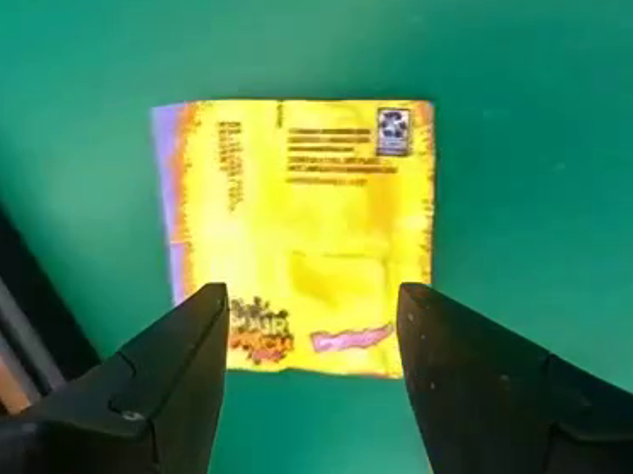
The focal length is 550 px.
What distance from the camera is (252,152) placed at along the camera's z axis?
14.9cm

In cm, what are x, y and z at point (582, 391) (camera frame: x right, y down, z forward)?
(3.0, 1.8, 6.8)

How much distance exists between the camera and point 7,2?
15.2 cm

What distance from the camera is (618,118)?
0.143 metres

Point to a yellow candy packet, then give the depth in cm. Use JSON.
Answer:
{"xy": [300, 226], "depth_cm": 15.3}

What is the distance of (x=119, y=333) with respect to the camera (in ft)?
0.610

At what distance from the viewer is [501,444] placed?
7.1cm

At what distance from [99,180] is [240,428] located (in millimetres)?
97

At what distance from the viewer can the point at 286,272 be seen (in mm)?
157

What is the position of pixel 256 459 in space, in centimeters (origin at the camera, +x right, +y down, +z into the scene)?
(-2.2, 7.8, 19.4)

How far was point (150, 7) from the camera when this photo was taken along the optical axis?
0.147 meters

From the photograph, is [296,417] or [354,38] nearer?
[354,38]

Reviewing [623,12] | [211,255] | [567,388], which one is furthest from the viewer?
[211,255]

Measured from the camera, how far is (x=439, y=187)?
15.4 cm

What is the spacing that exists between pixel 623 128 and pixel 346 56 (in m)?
0.070

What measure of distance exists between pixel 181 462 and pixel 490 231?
111 mm

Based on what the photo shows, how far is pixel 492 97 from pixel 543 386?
0.094 metres

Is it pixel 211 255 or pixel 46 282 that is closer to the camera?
pixel 211 255
